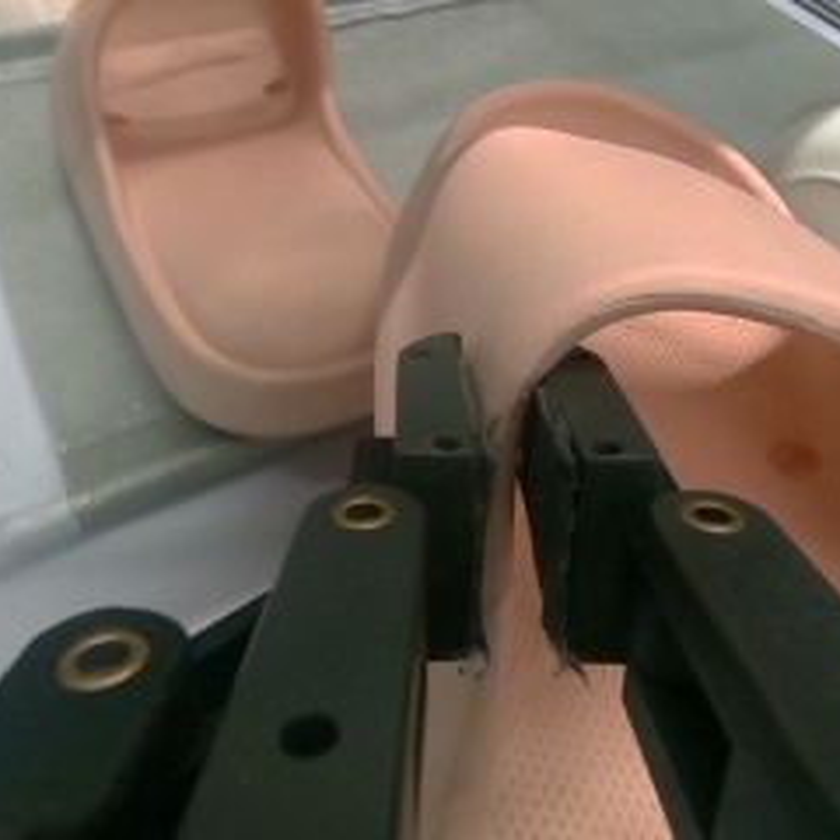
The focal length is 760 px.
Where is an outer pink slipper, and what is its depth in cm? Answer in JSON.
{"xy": [236, 208], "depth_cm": 23.8}
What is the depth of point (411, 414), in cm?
9.3
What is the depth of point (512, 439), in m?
0.104
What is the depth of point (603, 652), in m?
0.086
